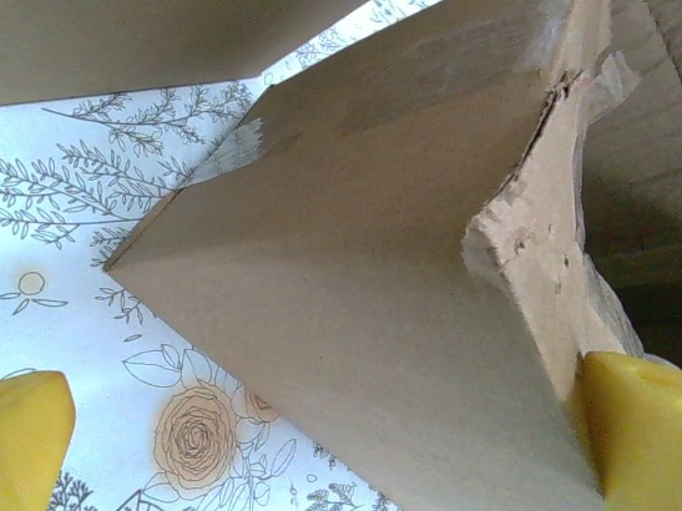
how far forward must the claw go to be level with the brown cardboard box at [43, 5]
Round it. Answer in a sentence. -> Along the tool axis, the brown cardboard box at [43, 5] sits beyond the tool tip by 2 in.
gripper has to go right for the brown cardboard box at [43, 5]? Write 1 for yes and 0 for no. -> 0
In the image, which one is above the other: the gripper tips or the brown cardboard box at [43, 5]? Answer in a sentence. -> The brown cardboard box at [43, 5] appears above the gripper tips in the image.
